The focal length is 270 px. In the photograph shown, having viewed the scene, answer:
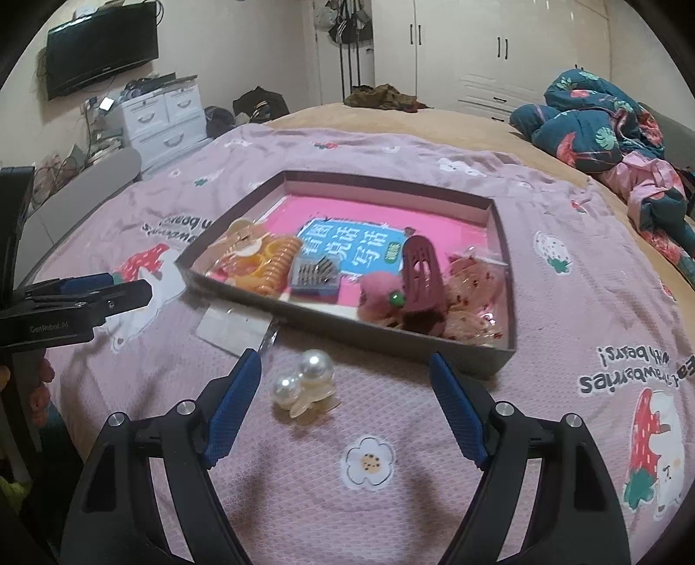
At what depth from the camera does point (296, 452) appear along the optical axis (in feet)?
0.463

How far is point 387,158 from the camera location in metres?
0.467

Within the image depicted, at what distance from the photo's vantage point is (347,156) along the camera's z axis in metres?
0.480

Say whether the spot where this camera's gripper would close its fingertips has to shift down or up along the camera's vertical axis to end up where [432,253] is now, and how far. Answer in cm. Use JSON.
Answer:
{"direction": "up", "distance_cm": 6.5}

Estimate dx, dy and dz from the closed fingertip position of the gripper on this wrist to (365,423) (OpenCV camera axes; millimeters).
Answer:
(12, 52, 26)

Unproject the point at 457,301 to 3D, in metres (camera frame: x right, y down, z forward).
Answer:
(0.086, 0.013, 0.194)

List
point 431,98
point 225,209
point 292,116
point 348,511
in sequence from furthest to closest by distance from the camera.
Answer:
point 431,98 > point 292,116 > point 225,209 > point 348,511

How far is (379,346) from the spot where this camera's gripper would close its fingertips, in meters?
0.061

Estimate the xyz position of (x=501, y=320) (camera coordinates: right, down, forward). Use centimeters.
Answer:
(12.7, 2.9, 18.9)

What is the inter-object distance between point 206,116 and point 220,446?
6.278 feet

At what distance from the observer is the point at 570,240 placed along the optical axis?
0.272m

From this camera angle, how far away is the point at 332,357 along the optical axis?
193 mm

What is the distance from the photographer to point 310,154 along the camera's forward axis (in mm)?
496

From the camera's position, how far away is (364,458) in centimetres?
13.7

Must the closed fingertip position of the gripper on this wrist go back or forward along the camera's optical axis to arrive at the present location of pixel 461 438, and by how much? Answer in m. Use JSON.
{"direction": "back", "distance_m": 0.055}

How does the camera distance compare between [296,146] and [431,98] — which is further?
[431,98]

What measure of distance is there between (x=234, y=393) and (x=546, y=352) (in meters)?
0.229

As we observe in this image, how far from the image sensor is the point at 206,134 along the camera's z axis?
52.51 inches

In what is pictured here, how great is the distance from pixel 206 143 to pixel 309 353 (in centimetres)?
172.0

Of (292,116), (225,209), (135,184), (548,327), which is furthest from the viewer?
(292,116)

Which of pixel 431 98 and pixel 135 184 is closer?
pixel 135 184

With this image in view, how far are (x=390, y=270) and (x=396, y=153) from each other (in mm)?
346

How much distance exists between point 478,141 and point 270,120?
1.806 meters

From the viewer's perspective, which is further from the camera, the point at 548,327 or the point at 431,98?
the point at 431,98

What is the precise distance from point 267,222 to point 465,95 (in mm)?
2535

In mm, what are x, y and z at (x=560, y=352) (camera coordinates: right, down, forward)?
(188, 59, 170)

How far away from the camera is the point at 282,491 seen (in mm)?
121
